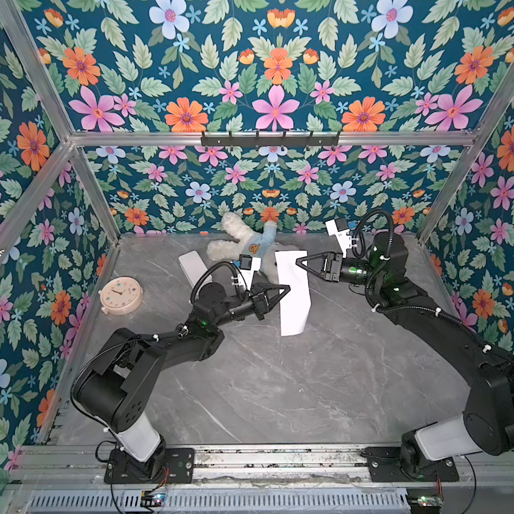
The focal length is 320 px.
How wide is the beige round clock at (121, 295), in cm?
14.3
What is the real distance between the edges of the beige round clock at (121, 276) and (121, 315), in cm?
13.6
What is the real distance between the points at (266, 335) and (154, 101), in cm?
72.9
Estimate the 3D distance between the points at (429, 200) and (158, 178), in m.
0.945
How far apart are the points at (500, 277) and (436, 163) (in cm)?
39.6
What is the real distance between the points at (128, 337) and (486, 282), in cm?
98.9
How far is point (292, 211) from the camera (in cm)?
118.2
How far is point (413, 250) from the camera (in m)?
1.182
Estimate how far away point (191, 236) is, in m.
1.253
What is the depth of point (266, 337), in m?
0.967
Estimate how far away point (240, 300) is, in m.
0.735
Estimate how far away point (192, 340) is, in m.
0.623
